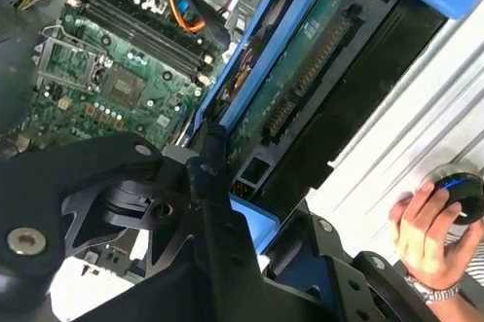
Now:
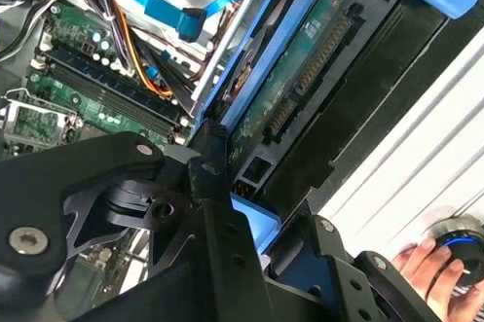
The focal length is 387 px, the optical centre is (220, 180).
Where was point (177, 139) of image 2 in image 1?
[201, 77]
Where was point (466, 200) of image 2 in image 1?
[466, 145]
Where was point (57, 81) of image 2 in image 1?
[90, 21]
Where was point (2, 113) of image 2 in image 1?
[38, 49]
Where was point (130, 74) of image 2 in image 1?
[161, 11]
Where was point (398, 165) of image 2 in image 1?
[403, 110]
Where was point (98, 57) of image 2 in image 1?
out of view
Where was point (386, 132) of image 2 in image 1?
hidden
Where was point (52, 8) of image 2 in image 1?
out of view
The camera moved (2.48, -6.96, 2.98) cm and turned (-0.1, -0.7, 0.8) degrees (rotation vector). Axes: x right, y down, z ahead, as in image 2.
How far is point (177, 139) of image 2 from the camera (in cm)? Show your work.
Match in image 1: (201, 77)
Lens distortion: small
Without the rotation = (201, 77) rotated by (0.1, 0.7, -0.8) degrees = (204, 77)
Disparity in y = 77 - 139 = -62 px
Pixels from centre = 77 - 180 = -103 px
Depth = (focal length * move down - pixels from centre * move ahead) / disparity = (387 * (-6.96) - (-103) * 2.98) / (-62) = (-2693.52 - (-306.94)) / (-62) = -2386.58 / (-62) = 38.5 cm
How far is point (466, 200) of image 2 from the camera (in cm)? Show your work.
Match in image 1: (466, 145)
Lens distortion: small
Without the rotation = (466, 145) rotated by (0.1, 0.7, -0.8) degrees = (472, 141)
Disparity in y = 141 - 200 = -59 px
Pixels from centre = 141 - 180 = -39 px
Depth = (focal length * move down - pixels from centre * move ahead) / disparity = (387 * (-6.96) - (-39) * 2.98) / (-59) = (-2693.52 - (-116.22)) / (-59) = -2577.3 / (-59) = 43.7 cm
